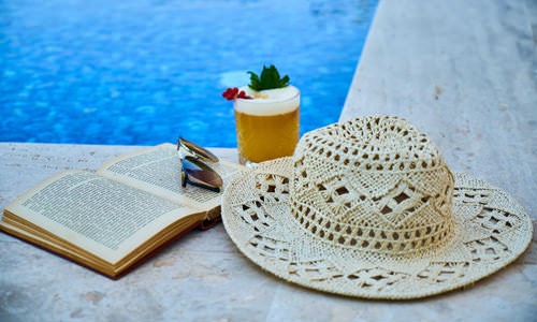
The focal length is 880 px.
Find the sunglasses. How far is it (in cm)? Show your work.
Pixel: (198, 166)
Edges: (179, 136), (215, 191)
Size in pixels = sqrt((215 - 179)^2 + (191 - 136)^2) = 66 px
True size ≈ 8.7 cm
Distance from the camera = focal length * true size / size in pixels = 880 * 8.7 / 66 = 116.0 cm
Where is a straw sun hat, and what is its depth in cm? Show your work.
Pixel: (373, 215)
Edges: (222, 200), (530, 230)
Size in pixels = sqrt((530 - 222)^2 + (230 - 200)^2) = 309 px
True size ≈ 35.2 cm
Distance from the camera = focal length * true size / size in pixels = 880 * 35.2 / 309 = 100.2 cm
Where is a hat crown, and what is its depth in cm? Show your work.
Pixel: (372, 187)
Edges: (294, 165), (451, 208)
Size in pixels = sqrt((451 - 294)^2 + (208 - 165)^2) = 163 px
True size ≈ 18.4 cm
Distance from the camera = focal length * true size / size in pixels = 880 * 18.4 / 163 = 99.3 cm
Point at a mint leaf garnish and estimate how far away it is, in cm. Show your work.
Pixel: (267, 79)
Edges: (250, 81), (288, 77)
Size in pixels = sqrt((288 - 250)^2 + (81 - 77)^2) = 38 px
True size ≈ 5.3 cm
Distance from the camera = focal length * true size / size in pixels = 880 * 5.3 / 38 = 122.7 cm
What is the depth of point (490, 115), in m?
1.556
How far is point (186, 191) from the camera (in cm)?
115.5
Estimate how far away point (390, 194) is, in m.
0.981
